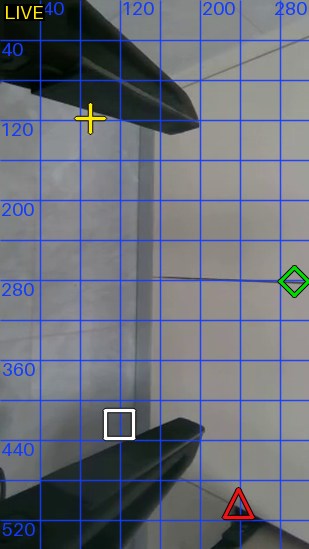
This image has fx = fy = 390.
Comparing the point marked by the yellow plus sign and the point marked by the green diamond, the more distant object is the point marked by the yellow plus sign.
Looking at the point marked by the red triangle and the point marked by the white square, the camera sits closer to the point marked by the red triangle.
